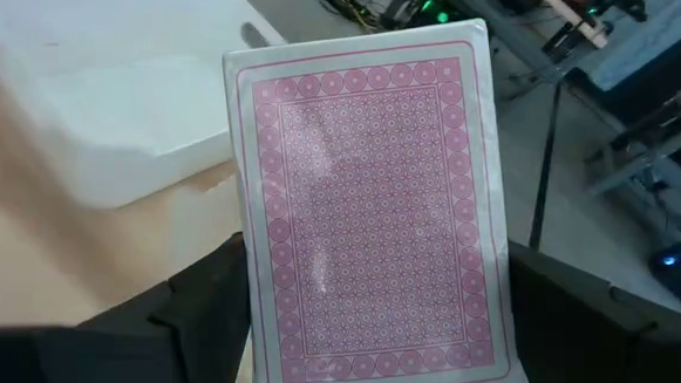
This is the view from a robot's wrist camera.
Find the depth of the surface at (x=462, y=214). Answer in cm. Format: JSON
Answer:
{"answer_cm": 9.3}
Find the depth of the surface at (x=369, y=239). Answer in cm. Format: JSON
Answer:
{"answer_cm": 9.3}
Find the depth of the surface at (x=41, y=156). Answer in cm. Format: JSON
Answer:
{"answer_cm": 25.8}
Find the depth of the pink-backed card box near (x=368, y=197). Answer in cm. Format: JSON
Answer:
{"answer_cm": 9.3}
